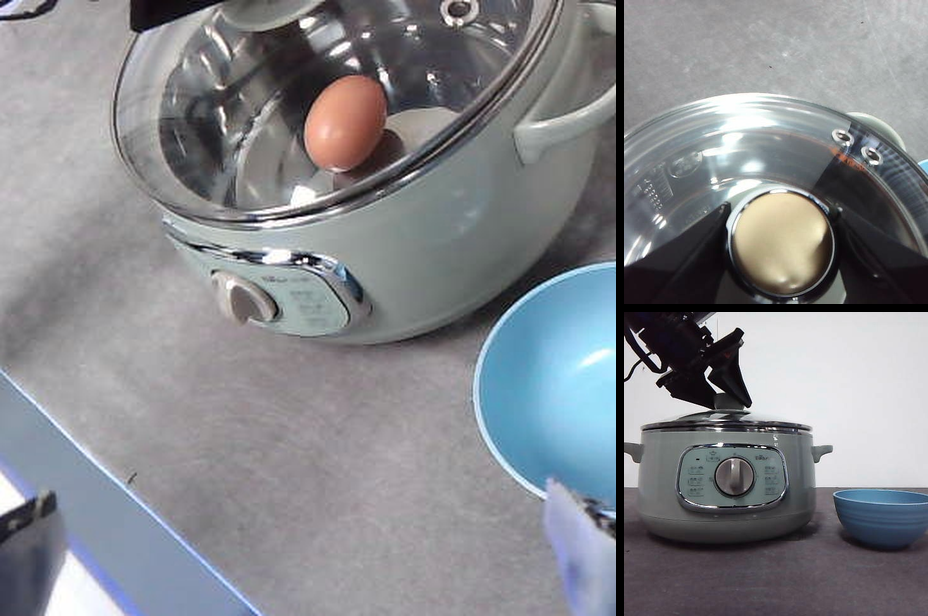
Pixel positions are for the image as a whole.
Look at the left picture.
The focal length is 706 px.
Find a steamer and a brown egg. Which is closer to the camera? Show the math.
Steamer: pixel (425, 234), depth ≈ 32.0 cm
Brown egg: pixel (346, 120), depth ≈ 39.3 cm
Comparison: 32.0 < 39.3
Closer: steamer
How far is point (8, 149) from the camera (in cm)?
66.5
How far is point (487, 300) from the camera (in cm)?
38.5
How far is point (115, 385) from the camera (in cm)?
49.2
